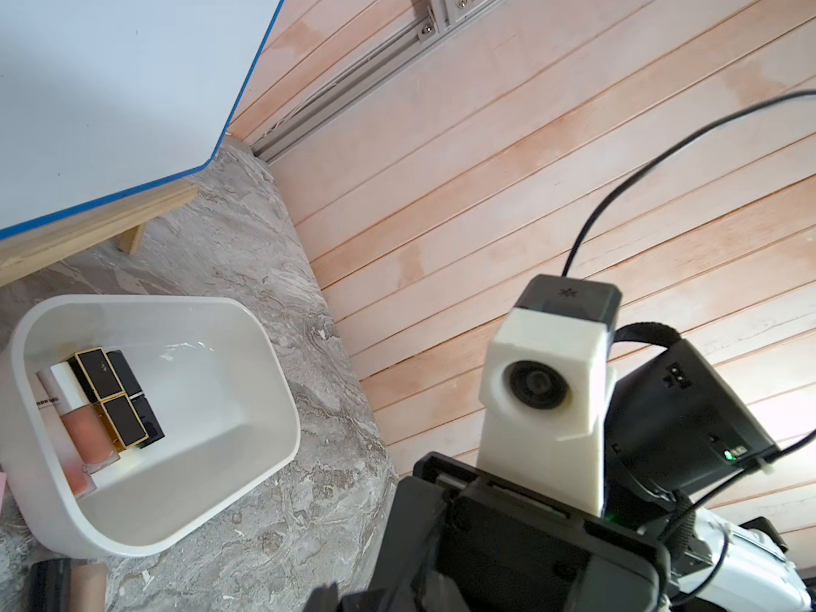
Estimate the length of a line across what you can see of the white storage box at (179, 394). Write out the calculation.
True span: about 23.4 cm
Edge pixels: (2, 466), (276, 356)
Apparent span = sqrt((276 - 2)^2 + (466 - 356)^2) = 295 px
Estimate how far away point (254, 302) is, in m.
0.559
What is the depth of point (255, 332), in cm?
43.0
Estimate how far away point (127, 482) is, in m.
0.317
